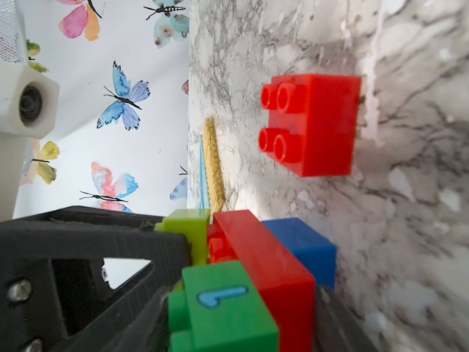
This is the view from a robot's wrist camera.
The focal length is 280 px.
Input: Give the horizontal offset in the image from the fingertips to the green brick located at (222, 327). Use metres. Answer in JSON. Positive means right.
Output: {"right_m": -0.004}
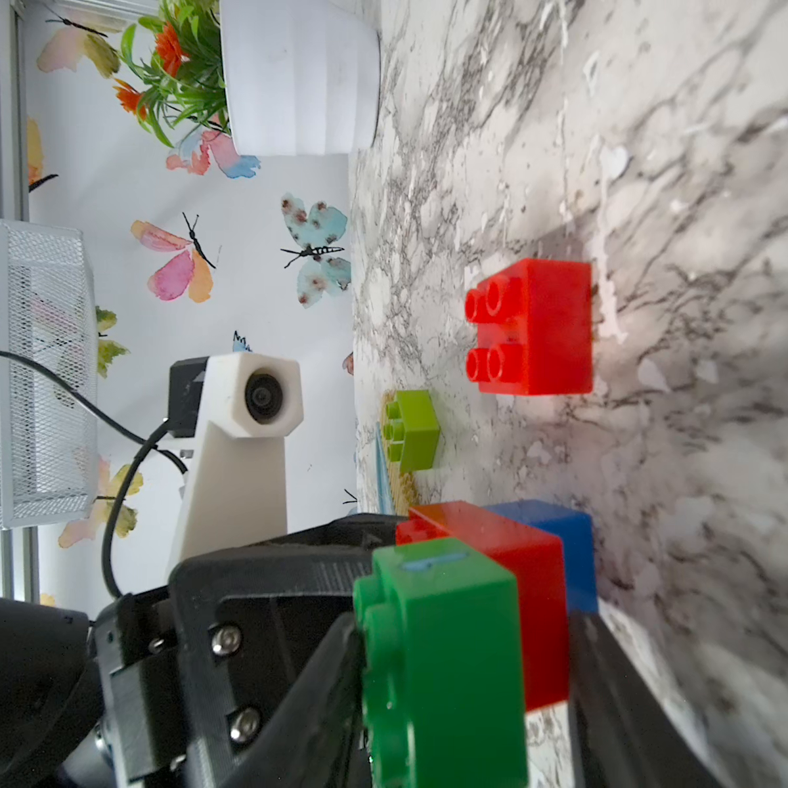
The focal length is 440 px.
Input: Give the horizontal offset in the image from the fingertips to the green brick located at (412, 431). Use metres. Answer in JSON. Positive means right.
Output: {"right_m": -0.025}
